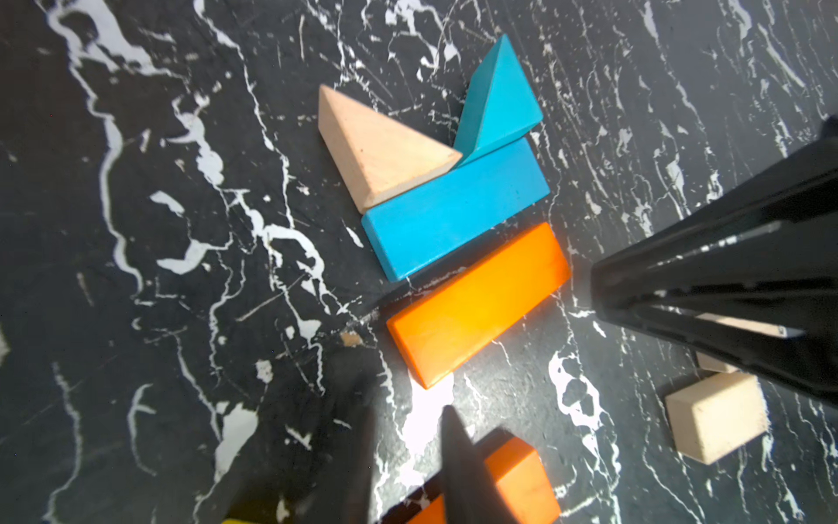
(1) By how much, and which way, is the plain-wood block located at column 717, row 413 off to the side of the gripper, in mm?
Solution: Right: 166 mm.
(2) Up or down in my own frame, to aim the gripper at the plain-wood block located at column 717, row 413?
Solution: Down.
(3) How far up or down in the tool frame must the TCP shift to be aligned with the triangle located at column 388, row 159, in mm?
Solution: Up: 69 mm.
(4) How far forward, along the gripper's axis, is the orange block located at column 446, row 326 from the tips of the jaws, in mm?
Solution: 23 mm.
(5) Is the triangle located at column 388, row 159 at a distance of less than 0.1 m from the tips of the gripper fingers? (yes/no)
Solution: Yes.
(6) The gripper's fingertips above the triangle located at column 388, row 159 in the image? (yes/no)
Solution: No.
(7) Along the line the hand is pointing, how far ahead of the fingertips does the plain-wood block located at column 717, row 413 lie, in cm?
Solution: 4.3 cm.
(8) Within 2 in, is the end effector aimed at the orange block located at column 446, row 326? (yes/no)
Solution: Yes.
